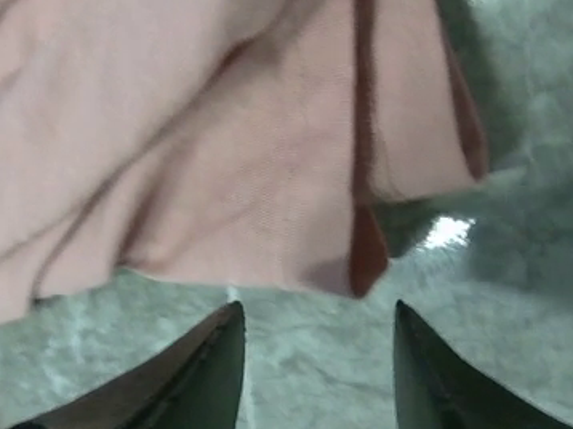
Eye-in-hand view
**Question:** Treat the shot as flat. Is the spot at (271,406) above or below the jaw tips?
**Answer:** below

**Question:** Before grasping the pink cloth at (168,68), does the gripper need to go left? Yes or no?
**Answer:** yes

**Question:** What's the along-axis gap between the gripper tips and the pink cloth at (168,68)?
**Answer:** around 1.6 inches

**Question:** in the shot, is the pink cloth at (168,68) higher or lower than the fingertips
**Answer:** higher

